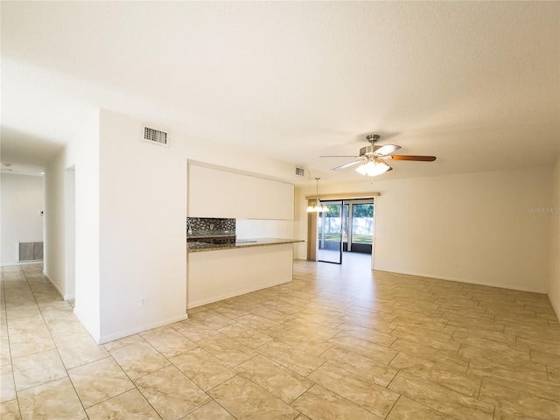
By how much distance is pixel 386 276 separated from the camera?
6418mm

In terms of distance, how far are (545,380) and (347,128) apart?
123 inches

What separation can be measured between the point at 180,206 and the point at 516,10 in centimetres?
357

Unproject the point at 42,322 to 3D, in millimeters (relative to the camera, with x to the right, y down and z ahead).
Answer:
(-3162, 1497, 3393)

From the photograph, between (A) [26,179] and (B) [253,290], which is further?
(A) [26,179]

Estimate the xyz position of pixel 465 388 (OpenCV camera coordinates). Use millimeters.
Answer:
(1578, 1526, 2174)

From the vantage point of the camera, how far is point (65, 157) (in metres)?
4.20

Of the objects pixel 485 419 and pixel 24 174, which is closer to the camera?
pixel 485 419

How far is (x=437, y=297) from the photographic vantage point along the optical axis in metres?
4.72

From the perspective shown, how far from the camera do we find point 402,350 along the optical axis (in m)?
2.80

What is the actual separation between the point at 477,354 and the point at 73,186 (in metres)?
6.06

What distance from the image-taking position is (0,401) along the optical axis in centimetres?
194

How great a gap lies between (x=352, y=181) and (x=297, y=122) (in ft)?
16.2

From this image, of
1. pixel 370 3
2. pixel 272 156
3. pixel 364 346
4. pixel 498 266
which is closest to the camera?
pixel 370 3

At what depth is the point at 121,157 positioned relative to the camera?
9.69 ft

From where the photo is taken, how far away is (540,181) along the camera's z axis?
5160 mm

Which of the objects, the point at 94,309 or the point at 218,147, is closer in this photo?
the point at 94,309

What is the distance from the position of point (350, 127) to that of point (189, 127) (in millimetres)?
2047

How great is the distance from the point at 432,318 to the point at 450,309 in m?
0.64

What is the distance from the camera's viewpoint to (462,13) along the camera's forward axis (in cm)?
140

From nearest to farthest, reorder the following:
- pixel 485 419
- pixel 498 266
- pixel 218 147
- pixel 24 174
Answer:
pixel 485 419
pixel 218 147
pixel 498 266
pixel 24 174

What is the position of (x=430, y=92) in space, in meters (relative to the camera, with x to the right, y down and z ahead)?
(1.33, -1.04, 2.25)

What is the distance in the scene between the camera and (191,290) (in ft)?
13.2
